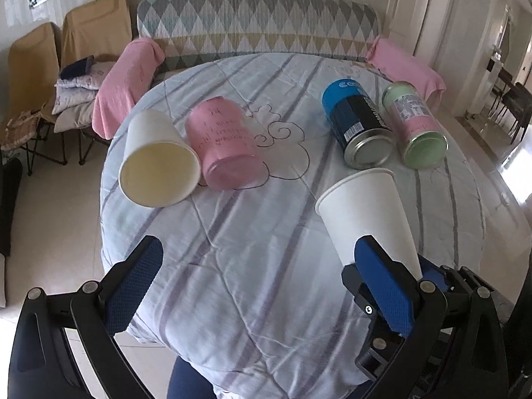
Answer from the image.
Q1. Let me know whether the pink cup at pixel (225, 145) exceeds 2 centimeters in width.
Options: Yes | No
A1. Yes

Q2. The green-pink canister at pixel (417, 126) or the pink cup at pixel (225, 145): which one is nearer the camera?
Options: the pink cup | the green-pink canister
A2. the pink cup

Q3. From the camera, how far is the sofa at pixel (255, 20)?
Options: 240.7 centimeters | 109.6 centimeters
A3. 109.6 centimeters

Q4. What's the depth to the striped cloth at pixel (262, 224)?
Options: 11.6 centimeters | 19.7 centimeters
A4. 19.7 centimeters

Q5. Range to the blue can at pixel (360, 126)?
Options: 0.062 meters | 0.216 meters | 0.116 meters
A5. 0.216 meters

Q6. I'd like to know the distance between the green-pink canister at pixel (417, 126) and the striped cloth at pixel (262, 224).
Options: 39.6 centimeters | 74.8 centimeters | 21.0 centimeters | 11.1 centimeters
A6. 21.0 centimeters

